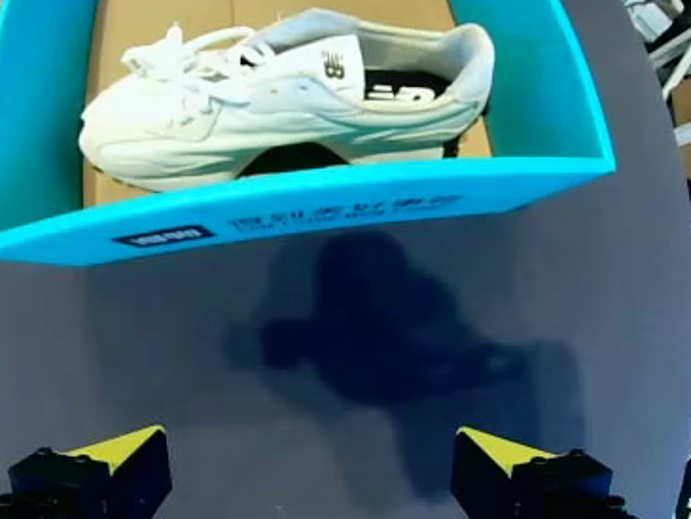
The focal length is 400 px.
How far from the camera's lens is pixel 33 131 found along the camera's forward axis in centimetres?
20.9

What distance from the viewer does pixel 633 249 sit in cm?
34.3

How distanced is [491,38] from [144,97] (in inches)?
10.65

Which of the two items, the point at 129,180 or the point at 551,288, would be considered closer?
the point at 129,180

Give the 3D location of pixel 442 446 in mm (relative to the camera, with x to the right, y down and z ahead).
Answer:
(85, 157, 307)

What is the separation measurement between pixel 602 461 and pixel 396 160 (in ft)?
1.252

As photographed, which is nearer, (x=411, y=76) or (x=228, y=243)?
(x=411, y=76)

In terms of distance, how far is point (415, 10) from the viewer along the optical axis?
1.074 ft

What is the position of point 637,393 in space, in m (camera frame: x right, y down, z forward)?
(0.327, 0.137, 0.336)

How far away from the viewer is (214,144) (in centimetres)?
22.8

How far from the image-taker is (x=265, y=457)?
0.952ft

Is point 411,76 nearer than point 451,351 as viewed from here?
Yes

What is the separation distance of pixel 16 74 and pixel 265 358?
0.944 ft

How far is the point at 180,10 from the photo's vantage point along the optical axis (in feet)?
0.991

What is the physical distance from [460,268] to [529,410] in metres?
0.148

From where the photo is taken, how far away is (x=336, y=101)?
0.670ft

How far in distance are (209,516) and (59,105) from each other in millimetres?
373

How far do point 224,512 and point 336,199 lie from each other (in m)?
0.278

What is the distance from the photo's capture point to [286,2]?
314 mm

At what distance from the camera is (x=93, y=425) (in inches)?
10.78

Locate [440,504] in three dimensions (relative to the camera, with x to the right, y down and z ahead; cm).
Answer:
(9.0, 21.8, 30.4)
